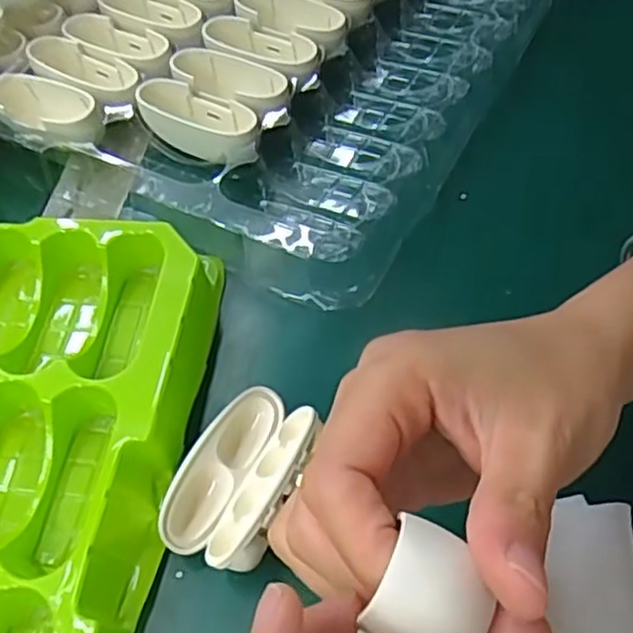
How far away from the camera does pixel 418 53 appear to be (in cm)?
41.5

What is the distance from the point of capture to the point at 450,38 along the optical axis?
0.417m

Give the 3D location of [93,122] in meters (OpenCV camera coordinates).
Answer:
(-0.112, -0.098, 0.364)

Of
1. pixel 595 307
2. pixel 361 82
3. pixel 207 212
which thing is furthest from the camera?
pixel 361 82

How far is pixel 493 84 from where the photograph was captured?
15.73 inches

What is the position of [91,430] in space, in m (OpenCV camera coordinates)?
(-0.091, 0.046, 0.290)

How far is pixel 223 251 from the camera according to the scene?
33.6 cm

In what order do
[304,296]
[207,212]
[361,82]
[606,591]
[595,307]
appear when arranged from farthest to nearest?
[361,82], [207,212], [304,296], [606,591], [595,307]

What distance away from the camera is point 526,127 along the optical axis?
0.395m

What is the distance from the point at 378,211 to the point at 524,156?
0.100 meters

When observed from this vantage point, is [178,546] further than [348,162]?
No

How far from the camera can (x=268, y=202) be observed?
355 mm

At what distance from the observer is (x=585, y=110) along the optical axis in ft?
1.349

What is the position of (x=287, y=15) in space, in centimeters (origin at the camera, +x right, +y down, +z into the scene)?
(-1.6, -17.6, 42.0)

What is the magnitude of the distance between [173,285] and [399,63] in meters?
0.205

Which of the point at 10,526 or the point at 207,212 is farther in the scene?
the point at 207,212

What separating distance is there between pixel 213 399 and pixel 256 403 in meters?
0.052

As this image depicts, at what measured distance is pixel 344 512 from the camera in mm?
148

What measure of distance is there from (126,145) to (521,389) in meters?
0.282

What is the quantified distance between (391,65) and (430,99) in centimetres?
4.2

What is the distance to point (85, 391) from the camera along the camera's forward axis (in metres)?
0.275

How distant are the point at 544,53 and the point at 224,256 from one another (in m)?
0.237

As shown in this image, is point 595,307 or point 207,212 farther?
point 207,212
